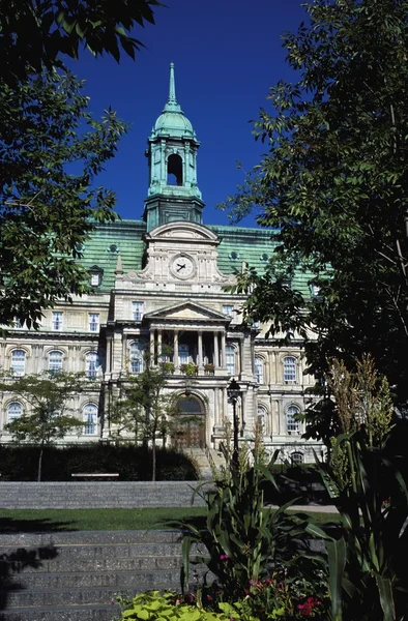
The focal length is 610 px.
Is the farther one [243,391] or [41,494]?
[243,391]

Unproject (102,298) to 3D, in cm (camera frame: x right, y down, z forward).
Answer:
(-1010, -118, 5997)

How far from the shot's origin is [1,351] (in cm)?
5562

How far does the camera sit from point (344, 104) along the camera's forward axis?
15.5m

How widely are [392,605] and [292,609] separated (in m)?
1.11

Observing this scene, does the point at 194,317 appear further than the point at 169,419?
Yes

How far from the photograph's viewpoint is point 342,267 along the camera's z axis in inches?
593

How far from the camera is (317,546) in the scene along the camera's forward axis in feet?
34.3

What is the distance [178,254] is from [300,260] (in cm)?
3845

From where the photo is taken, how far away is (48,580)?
8883mm

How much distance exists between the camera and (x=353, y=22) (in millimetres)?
15008

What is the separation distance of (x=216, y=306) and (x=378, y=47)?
4220cm

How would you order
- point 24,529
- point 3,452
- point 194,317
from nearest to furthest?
point 24,529 < point 3,452 < point 194,317

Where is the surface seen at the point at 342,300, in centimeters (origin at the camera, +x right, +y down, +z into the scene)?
(347, -25, 1520)

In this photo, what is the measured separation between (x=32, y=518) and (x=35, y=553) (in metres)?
8.56

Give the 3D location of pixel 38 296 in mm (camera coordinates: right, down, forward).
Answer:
(-3350, -284, 12281)

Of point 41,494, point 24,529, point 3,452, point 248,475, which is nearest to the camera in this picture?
point 248,475

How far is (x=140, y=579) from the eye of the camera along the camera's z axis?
921 centimetres

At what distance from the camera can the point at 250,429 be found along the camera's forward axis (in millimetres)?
51438

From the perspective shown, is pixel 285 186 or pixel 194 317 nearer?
pixel 285 186

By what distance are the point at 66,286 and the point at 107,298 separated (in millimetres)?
47336

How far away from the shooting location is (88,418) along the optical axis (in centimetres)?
5541

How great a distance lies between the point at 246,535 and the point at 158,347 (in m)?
42.1
